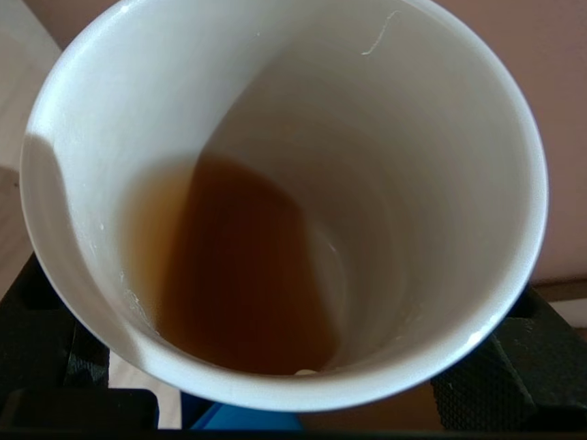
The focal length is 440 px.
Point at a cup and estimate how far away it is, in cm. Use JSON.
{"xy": [335, 84], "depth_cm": 9.3}
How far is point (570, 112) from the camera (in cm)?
26.2
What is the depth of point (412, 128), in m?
0.086
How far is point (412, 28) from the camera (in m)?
0.075
